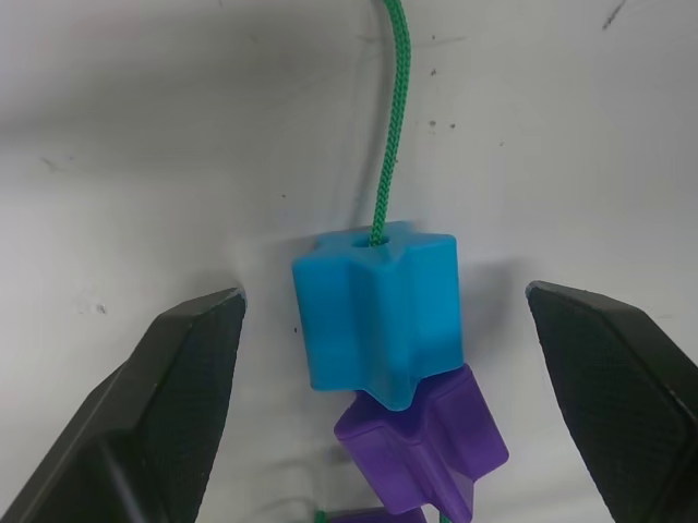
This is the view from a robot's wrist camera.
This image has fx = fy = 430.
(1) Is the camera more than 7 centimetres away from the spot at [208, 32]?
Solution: yes
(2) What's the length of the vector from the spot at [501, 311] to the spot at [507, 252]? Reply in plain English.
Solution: As the crow flies, the spot at [501, 311] to the spot at [507, 252] is 1.6 centimetres.
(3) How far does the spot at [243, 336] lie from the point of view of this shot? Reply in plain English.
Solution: The spot at [243, 336] is at a depth of 10.6 centimetres.
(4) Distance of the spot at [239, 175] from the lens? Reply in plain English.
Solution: From the viewpoint of this photo, the spot at [239, 175] is 9.8 centimetres away.
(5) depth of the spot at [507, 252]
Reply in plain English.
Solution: Along the camera's viewing axis, the spot at [507, 252] is 10.9 centimetres out.
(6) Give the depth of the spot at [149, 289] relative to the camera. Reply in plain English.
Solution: The spot at [149, 289] has a depth from the camera of 10.2 centimetres.
